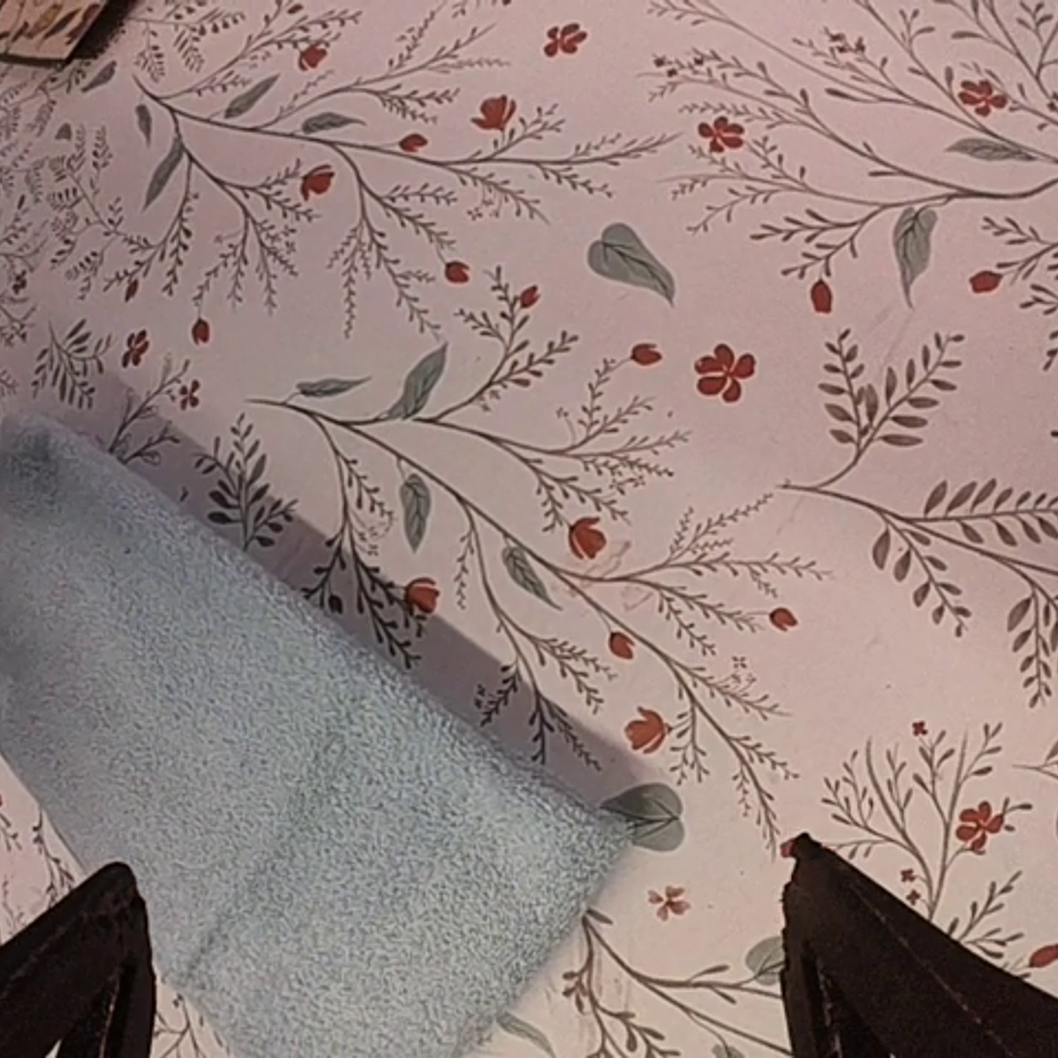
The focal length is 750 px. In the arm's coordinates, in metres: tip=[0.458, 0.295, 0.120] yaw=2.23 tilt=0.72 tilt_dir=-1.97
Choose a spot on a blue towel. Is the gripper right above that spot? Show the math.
Blue towel: pixel (362, 880)
Spot straight below the gripper: (626, 776)
Gap right in the image: about -0.076 m
Gap up in the image: about -0.034 m
Image right, in the arm's axes = (cos(yaw), sin(yaw)) = (cos(2.23), sin(2.23)) = (-0.612, 0.790)
Image up, in the arm's axes = (-sin(yaw), cos(yaw)) = (-0.790, -0.612)
Move = gap right * image right + gap up * image up = -0.076 * (-0.612, 0.790) + (-0.034) * (-0.790, -0.612) = (0.073, -0.039) m
Goal = tip + move = (0.458, 0.295) + (0.073, -0.039) = (0.531, 0.256) m
Distance to move = sqrt(0.073^2 + (-0.039)^2) = 0.083 m
Lined up (within 0.02 m)? 0.083 >= 0.02, so no
